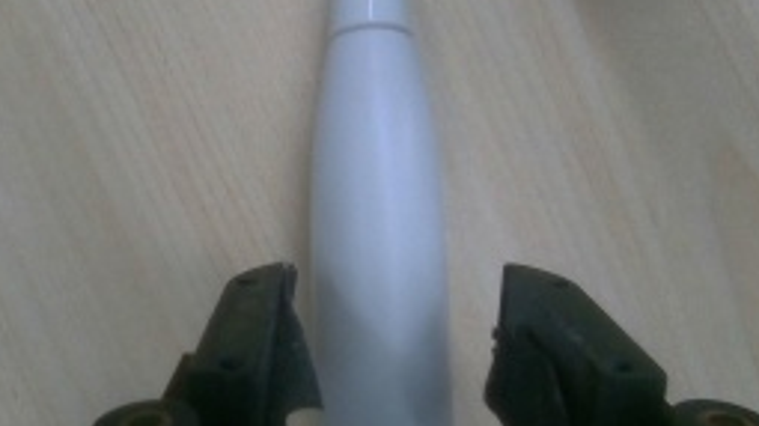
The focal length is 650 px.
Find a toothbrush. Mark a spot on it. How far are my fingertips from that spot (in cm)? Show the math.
Where the fingertips would meet: pixel (386, 308), depth ≈ 11.2 cm
Toothbrush: pixel (376, 251), depth ≈ 9.9 cm
Ahead = object depth − fingertip depth = 9.9 − 11.2 = -1.3 cm
Right of the fingertips ≈ -0.3 cm
Down from the fingertips ≈ -0.9 cm
Straight-line distance = √(ahead² + right² + down²) = √((-1.3)² + (-0.3)² + (-0.9)²) = 1.6 cm
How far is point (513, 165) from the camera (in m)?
0.137
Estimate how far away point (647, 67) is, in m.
0.140
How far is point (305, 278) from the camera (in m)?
0.131
